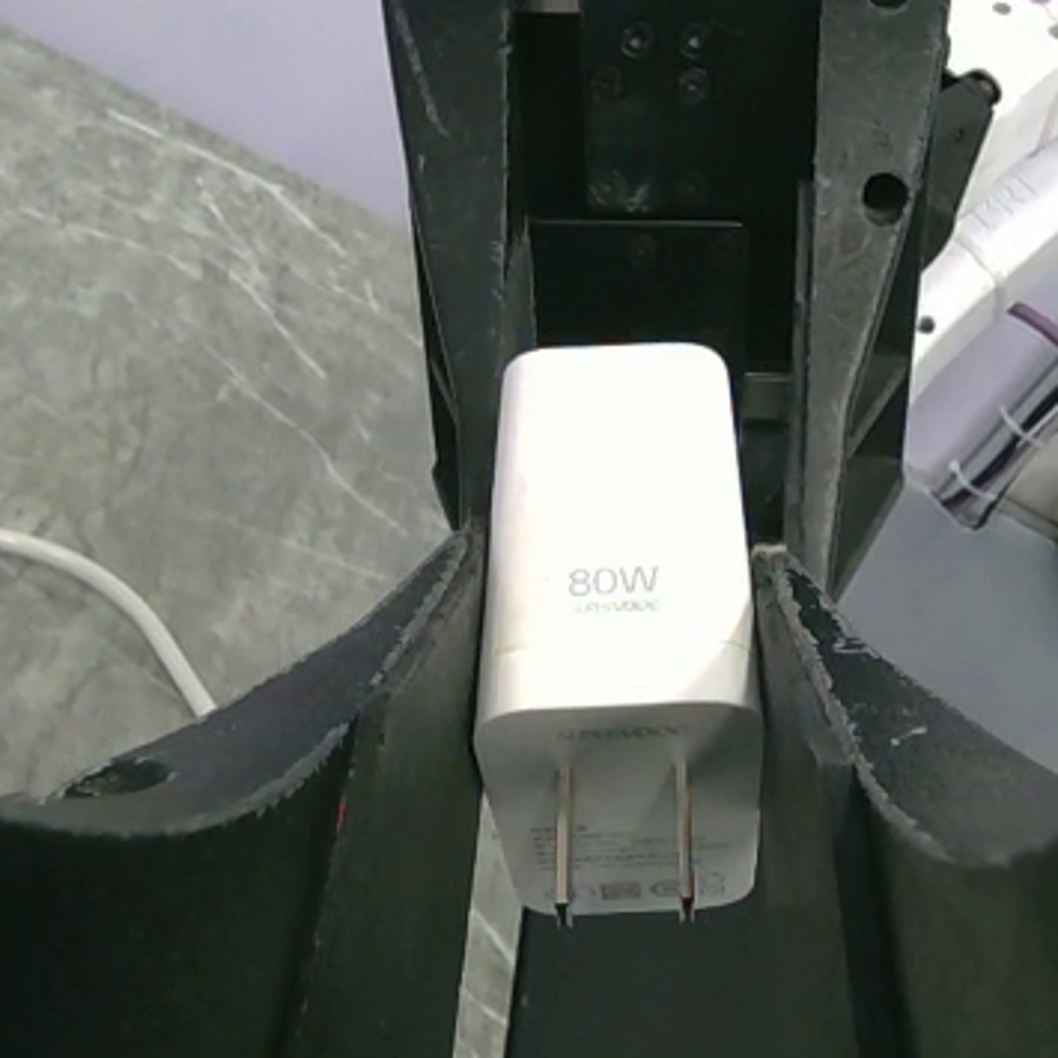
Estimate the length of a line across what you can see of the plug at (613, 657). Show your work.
Actual span ≈ 7.1 cm
Endpoints: (599, 347), (626, 909)
Span in pixels = √((626 − 599)² + (909 − 347)²) = 563 px
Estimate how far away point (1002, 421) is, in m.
0.83
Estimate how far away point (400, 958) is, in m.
0.09
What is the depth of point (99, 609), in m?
0.40
